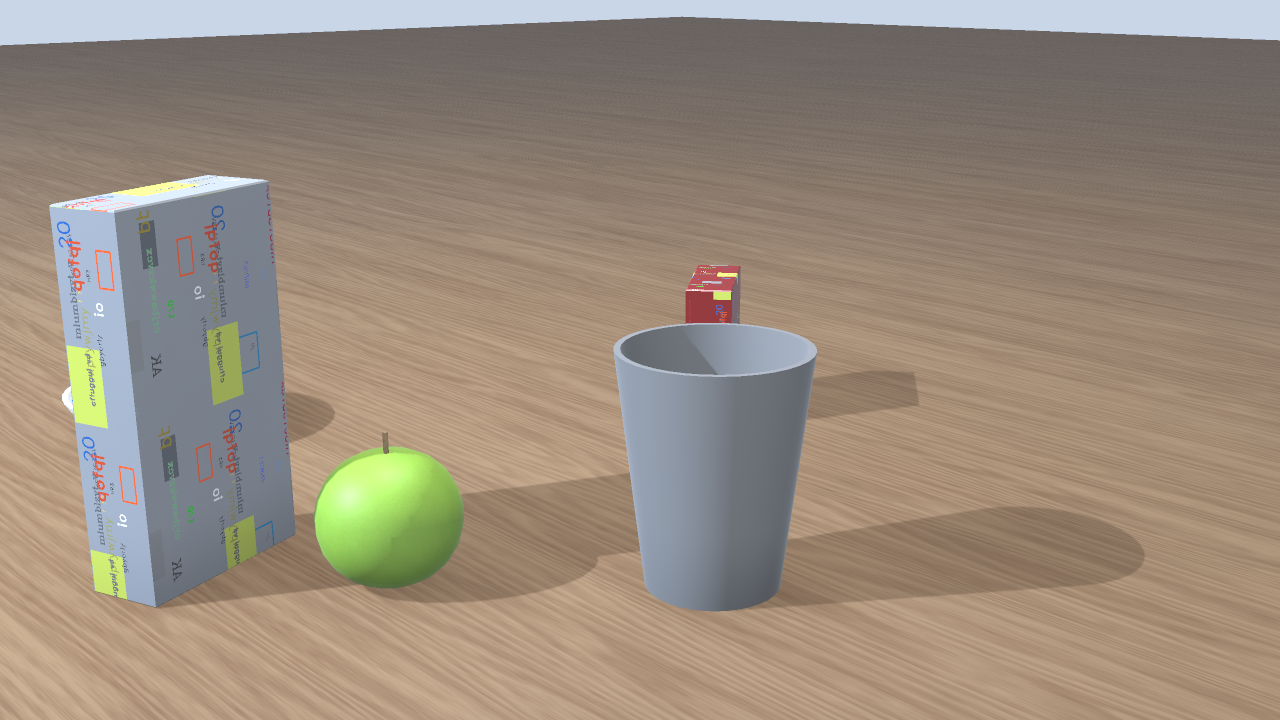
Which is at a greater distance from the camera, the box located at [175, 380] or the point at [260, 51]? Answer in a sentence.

The point at [260, 51] is more distant.

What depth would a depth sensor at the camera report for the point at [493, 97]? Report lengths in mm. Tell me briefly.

Estimated at 2973 mm.

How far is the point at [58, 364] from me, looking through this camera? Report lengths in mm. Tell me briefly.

About 1028 mm from the camera.

